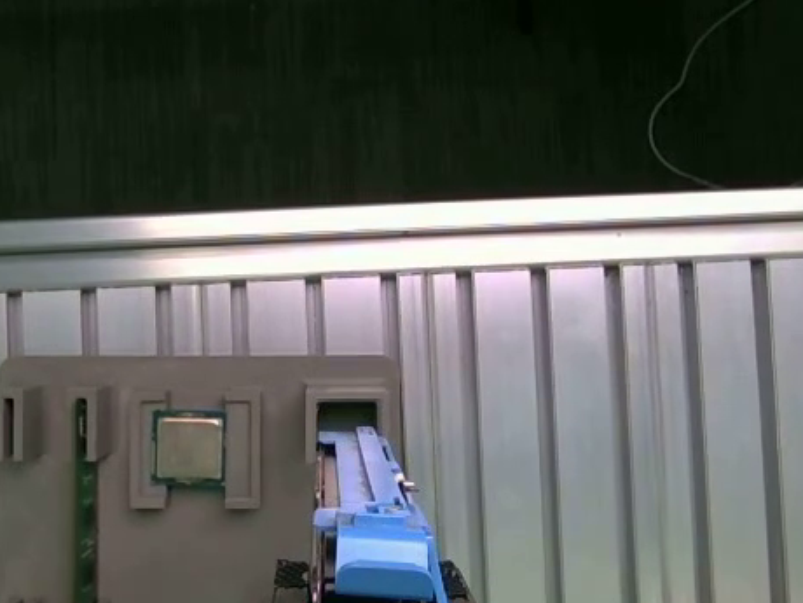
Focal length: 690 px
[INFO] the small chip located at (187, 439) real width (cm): 3.4
